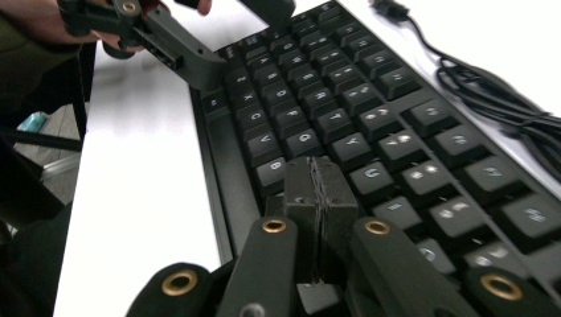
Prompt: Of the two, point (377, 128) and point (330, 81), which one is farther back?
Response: Point (330, 81).

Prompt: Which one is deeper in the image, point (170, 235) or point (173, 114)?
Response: Point (173, 114).

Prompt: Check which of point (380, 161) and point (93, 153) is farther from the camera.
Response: Point (93, 153).

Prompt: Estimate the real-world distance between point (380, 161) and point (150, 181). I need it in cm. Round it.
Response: 13 cm.

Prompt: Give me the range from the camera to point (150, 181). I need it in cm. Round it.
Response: 18 cm.

